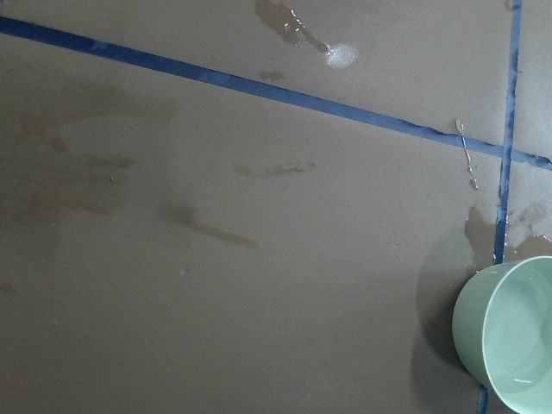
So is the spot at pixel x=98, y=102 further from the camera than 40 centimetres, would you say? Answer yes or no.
No
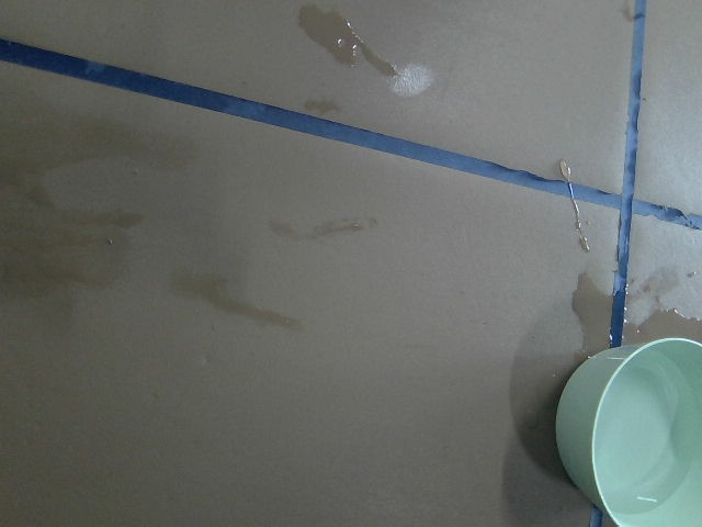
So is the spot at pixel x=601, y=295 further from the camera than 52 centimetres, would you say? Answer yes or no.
No
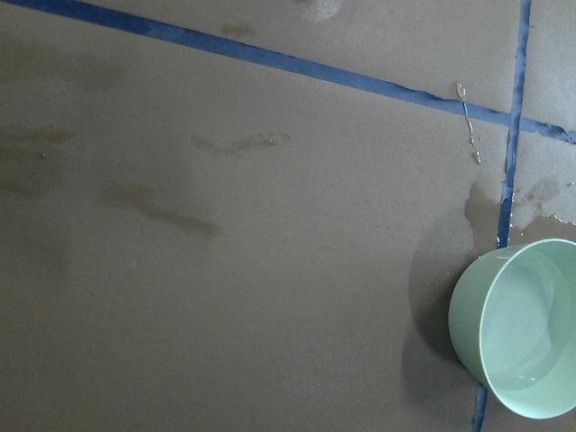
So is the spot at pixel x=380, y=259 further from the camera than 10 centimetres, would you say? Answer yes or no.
Yes
